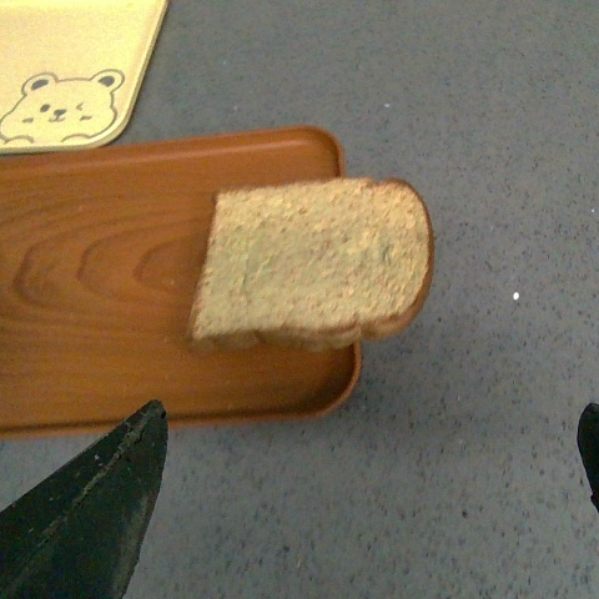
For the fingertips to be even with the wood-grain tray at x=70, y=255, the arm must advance 24.5cm.
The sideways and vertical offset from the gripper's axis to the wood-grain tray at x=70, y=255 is 19.5cm to the left and 7.5cm down.
